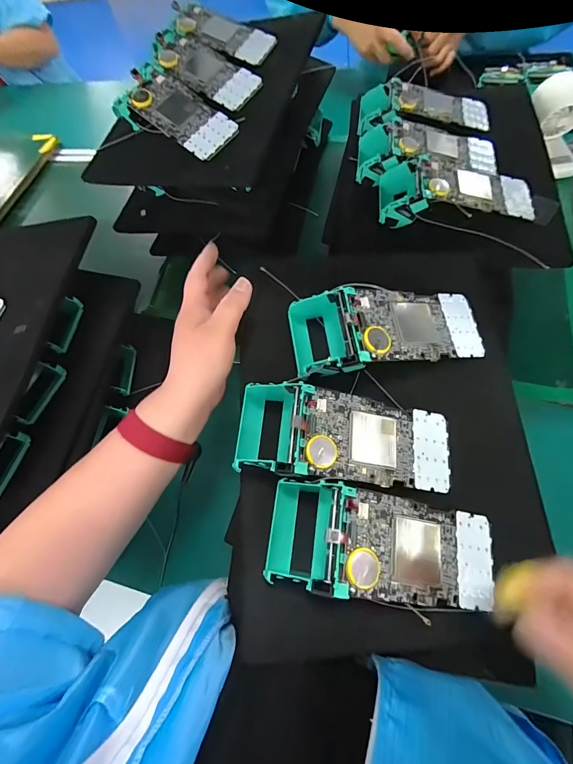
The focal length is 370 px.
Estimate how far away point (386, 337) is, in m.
0.299
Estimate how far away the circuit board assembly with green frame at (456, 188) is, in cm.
43.0
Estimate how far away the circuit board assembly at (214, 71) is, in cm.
47.1
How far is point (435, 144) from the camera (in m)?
0.438
